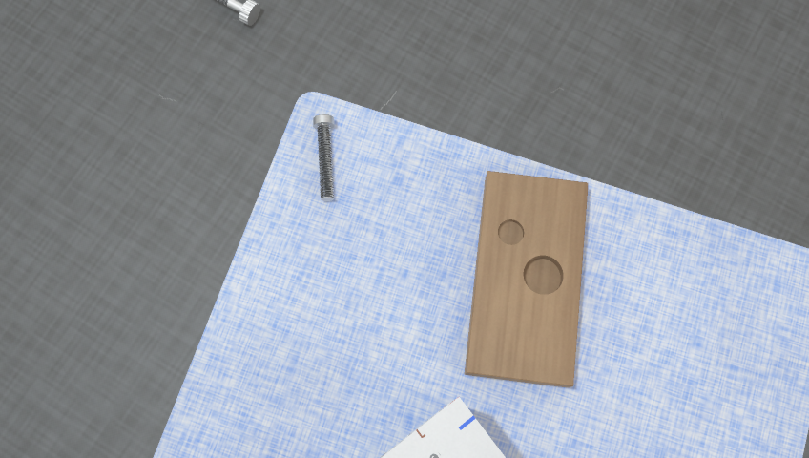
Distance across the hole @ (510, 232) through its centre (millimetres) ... 14
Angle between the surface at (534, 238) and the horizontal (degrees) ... 0
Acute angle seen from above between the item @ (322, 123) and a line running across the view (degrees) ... 86
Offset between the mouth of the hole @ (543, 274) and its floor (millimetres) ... 8
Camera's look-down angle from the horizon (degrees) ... 76
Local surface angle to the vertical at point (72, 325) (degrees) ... 90
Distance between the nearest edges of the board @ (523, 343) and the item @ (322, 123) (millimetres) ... 84
